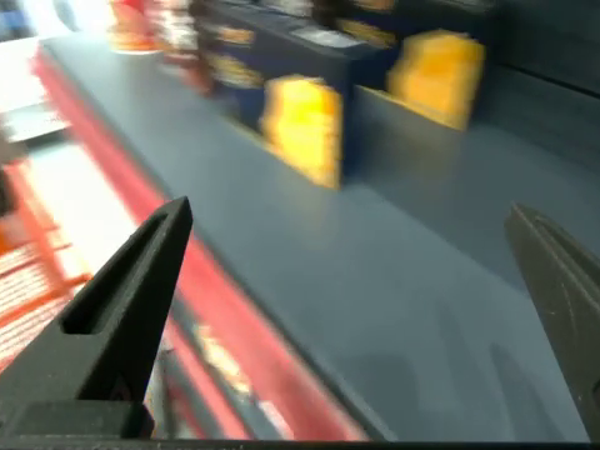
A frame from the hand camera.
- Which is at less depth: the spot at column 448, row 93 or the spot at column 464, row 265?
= spot at column 464, row 265
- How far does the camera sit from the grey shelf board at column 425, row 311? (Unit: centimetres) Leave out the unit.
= 23
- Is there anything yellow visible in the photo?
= Yes, there are yellow areas visible in the photo.
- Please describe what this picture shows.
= The picture shows a blurred view of a dark grey shelf with a red front edge, on which dark packages with yellow areas stand, with two black gripper fingers in the foreground.
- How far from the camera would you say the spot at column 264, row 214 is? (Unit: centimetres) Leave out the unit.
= 30
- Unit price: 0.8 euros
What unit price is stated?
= 0.8 euros
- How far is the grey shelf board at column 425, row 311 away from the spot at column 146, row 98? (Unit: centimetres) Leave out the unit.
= 37
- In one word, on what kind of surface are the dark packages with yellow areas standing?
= Shelf
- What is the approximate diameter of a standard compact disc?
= A standard compact disc is approximately 12 centimetres in diameter.
